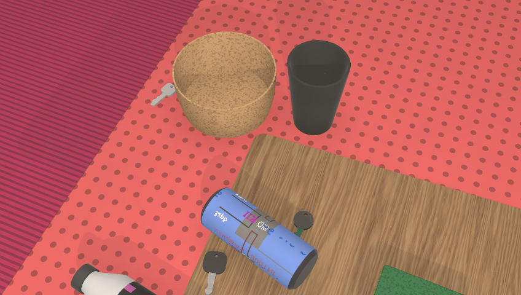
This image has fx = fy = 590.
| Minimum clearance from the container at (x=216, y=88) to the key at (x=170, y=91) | 1.3 cm |
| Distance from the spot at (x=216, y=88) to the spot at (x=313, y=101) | 17.0 cm |
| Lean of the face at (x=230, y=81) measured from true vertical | 90 degrees |
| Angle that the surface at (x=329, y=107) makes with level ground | 84 degrees |
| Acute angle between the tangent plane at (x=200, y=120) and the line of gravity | 4 degrees |
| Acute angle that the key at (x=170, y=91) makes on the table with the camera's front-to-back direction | 41 degrees |
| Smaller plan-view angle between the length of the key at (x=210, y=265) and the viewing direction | 11 degrees |
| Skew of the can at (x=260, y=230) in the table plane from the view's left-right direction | 39 degrees |
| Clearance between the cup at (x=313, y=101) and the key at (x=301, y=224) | 11.4 cm |
